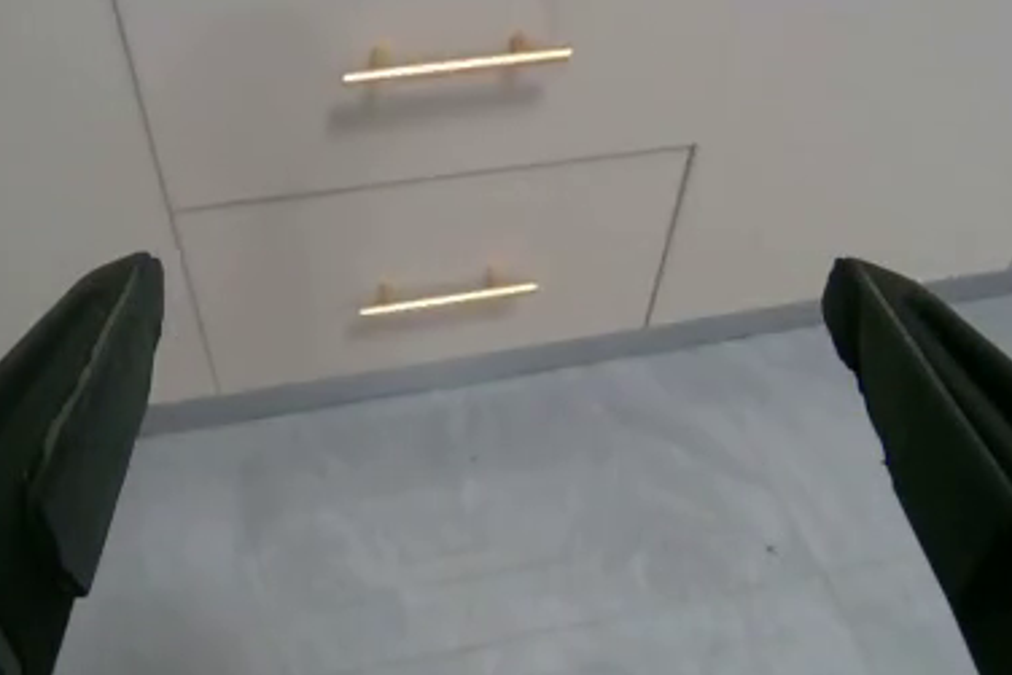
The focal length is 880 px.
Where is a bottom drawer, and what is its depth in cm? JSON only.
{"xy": [440, 248], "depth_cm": 76.6}
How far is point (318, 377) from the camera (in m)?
0.852
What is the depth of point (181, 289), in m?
0.723
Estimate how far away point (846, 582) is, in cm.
77.4
